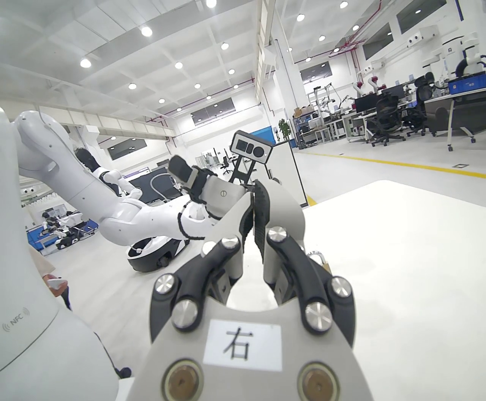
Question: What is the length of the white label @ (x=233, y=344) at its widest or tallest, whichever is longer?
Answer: about 2.5 cm

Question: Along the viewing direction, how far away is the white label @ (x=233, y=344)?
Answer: about 5.7 cm

